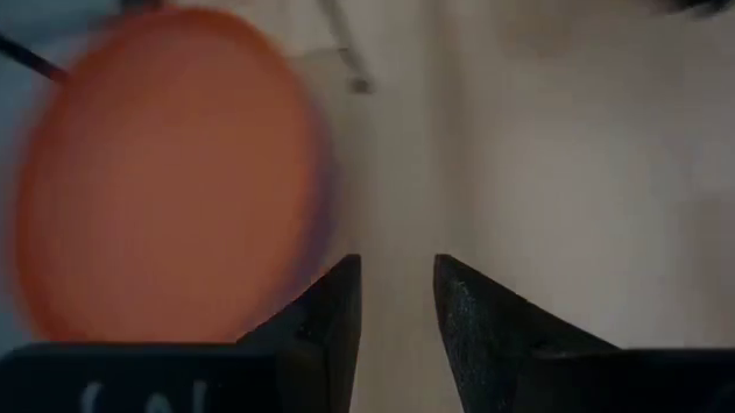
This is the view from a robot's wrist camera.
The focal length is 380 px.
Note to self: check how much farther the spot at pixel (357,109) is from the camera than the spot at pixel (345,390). 0.185 m.
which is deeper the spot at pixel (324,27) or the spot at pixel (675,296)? The spot at pixel (324,27).
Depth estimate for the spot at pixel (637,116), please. 0.225 m.
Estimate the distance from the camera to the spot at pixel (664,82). 0.226 m.
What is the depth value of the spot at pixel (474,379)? 0.078 m.
